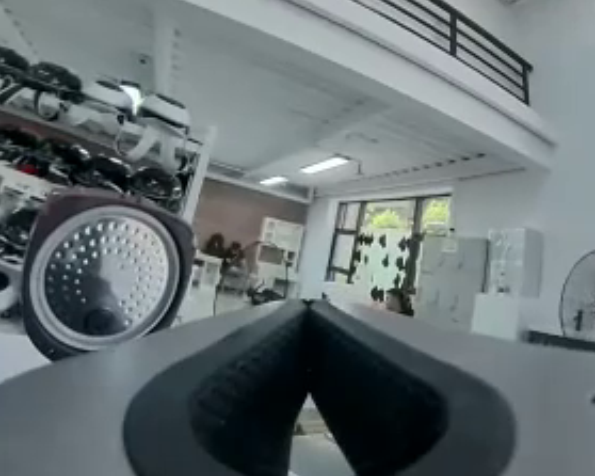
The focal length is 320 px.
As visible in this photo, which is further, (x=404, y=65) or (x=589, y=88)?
(x=589, y=88)

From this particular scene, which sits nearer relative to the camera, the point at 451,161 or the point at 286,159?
the point at 451,161

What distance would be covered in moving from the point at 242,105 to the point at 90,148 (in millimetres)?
2186

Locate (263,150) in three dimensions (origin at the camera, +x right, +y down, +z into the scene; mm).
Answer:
(-573, -1433, 5176)

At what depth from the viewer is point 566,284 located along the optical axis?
8.278ft

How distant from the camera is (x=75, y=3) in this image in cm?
189.7

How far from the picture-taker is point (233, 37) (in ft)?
5.62

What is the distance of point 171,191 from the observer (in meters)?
1.77

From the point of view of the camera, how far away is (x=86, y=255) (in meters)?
0.44

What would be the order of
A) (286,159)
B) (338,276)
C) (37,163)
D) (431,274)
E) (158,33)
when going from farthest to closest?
(338,276)
(286,159)
(431,274)
(158,33)
(37,163)

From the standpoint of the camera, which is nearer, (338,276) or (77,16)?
(77,16)

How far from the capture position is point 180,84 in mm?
3222

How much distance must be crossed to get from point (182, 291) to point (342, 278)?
19.658 feet

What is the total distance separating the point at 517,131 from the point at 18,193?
3877 mm

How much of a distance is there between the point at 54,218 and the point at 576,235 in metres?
3.63

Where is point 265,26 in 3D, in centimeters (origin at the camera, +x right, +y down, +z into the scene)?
(-19.5, -122.7, 160.5)

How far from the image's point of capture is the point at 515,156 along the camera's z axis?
273.1 cm

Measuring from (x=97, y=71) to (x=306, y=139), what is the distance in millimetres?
2849

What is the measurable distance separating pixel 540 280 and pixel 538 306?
9.83 inches

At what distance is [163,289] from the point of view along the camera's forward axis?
545 millimetres

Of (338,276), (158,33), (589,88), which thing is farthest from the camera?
(338,276)

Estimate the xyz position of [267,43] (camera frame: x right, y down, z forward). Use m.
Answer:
(-0.190, -1.180, 1.722)

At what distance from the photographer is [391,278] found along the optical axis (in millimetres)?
5289
